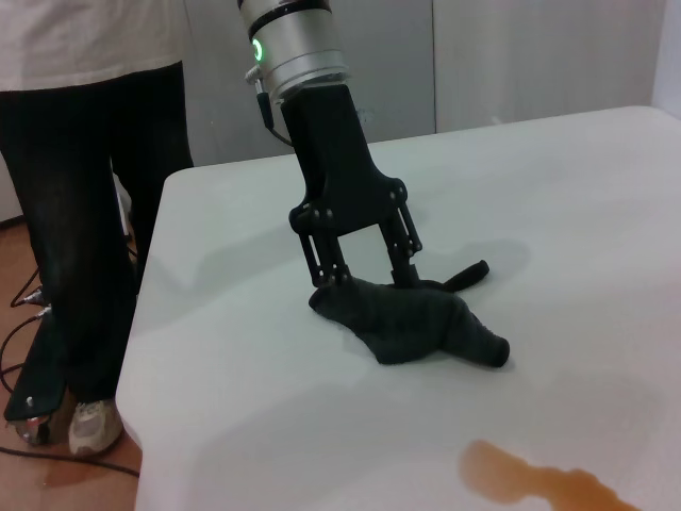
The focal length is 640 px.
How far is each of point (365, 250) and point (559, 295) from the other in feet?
0.533

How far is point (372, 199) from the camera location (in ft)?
1.347

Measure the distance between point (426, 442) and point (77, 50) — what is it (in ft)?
3.141

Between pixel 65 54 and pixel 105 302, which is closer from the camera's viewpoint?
pixel 65 54

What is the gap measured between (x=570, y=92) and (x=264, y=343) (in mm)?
920

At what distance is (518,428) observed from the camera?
371 mm

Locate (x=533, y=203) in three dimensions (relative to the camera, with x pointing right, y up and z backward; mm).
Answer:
(171, 49, -596)

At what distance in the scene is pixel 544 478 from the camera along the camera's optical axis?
13.43 inches

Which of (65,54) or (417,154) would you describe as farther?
(65,54)

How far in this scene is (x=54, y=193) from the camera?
1191 millimetres

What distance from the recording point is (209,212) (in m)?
0.634

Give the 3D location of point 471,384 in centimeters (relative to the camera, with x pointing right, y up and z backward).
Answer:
(7.8, -8.0, -40.4)

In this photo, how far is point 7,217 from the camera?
2275 millimetres

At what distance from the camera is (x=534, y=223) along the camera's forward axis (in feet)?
1.856

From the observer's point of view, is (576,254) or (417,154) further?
(417,154)

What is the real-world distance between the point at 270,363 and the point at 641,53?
0.824 meters

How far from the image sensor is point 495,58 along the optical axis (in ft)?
4.626
